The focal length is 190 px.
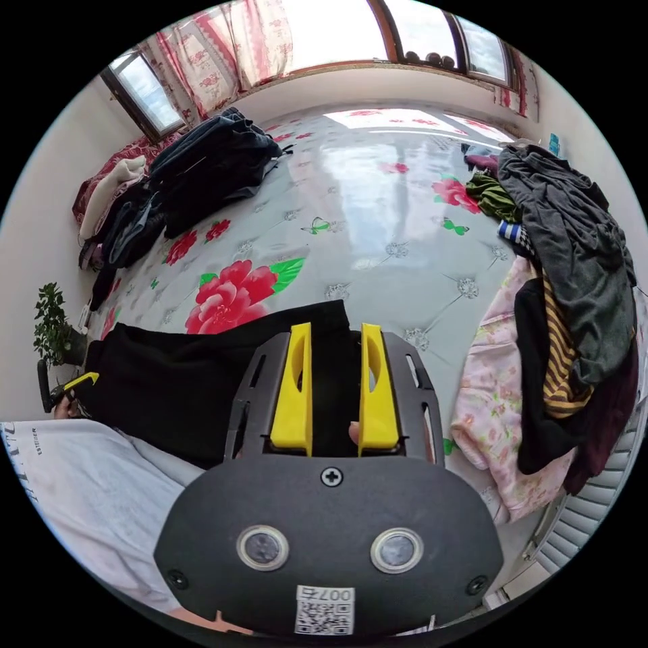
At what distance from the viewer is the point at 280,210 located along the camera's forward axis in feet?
1.195

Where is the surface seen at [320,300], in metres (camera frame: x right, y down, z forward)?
(-0.002, -0.040, 0.258)

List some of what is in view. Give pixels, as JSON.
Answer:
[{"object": "radiator", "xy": [594, 514]}]

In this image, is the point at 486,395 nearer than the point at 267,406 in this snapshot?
No

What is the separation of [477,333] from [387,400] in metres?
0.199

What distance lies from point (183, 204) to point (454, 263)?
689mm

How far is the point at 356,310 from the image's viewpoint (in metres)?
0.240

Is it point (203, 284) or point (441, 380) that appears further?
point (203, 284)

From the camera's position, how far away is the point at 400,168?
1.128ft

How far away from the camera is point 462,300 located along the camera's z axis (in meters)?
0.211

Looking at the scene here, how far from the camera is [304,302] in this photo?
0.263 metres

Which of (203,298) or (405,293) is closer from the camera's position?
(405,293)

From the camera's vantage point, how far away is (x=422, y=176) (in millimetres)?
319

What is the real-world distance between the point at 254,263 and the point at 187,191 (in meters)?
0.383

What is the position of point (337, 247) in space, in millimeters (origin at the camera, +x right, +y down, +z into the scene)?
(25, -131, 286)

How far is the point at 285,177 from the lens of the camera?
429mm

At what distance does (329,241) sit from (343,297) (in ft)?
0.365

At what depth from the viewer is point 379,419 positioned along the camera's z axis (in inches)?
2.52
